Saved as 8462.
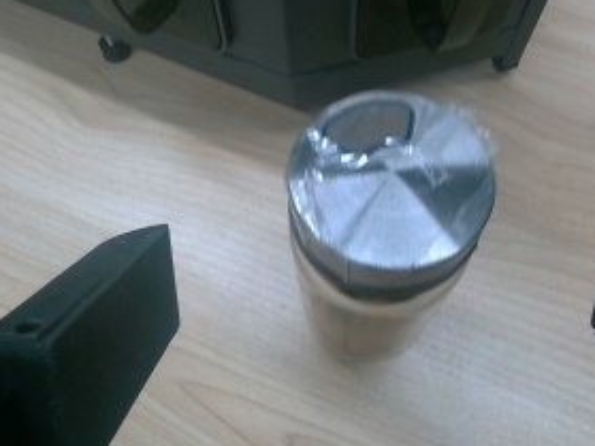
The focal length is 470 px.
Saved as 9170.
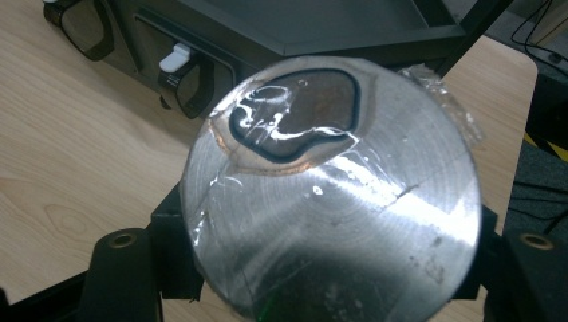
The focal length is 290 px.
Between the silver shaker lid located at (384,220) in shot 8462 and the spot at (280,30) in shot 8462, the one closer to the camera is the silver shaker lid located at (384,220) in shot 8462.
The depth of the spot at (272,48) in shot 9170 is 17 cm.
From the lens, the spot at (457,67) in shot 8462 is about 27 cm away.
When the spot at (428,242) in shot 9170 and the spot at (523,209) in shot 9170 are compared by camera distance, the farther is the spot at (523,209) in shot 9170.
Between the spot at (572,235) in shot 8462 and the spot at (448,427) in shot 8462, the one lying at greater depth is the spot at (572,235) in shot 8462.
